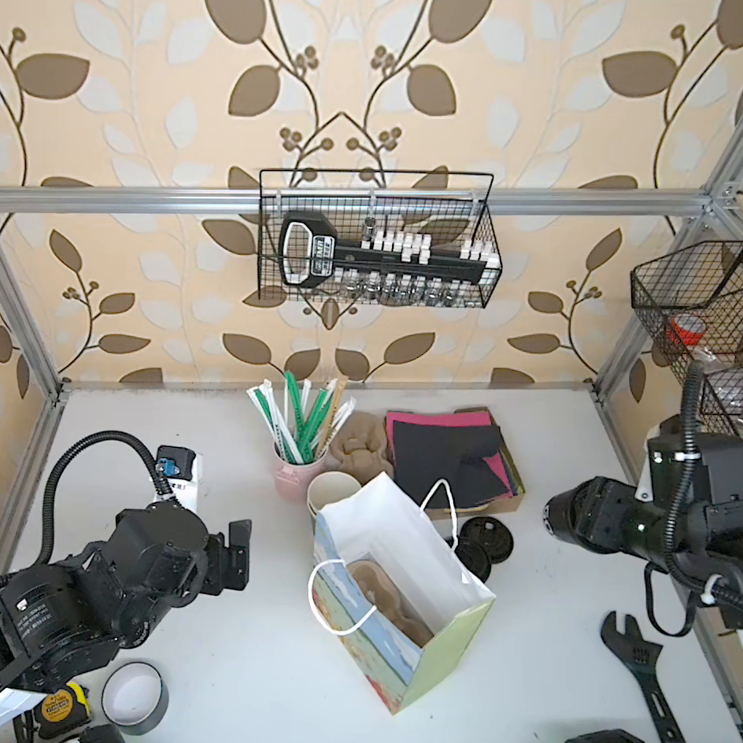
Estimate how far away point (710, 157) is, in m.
0.88
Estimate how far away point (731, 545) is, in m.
0.42
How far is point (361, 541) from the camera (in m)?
0.88
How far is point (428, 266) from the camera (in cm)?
83.8
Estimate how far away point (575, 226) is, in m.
0.97
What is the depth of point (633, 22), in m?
0.76
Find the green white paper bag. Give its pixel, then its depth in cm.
(405, 601), 87.6 cm
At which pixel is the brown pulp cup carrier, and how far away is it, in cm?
(381, 589), 90.5 cm
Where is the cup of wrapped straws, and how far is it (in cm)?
(300, 421), 99.1 cm
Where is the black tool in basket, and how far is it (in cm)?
(309, 252), 85.7 cm
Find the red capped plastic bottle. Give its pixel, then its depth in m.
(685, 328), 0.889 m
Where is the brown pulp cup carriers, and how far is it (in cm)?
(361, 452), 104.8 cm
